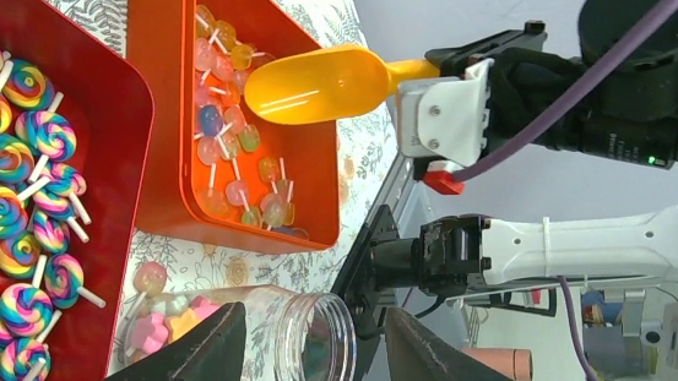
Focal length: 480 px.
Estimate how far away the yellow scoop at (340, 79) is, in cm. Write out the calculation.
True size: about 5.7 cm
Opposite edges: (335, 46), (347, 117)
Apparent size = sqrt((347 - 335)^2 + (117 - 46)^2) = 72 px
Distance from the camera = focal length * true size / apparent size = 480 * 5.7 / 72 = 38.0 cm
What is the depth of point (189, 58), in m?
0.28
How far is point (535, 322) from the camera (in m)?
2.65
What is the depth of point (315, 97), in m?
0.41
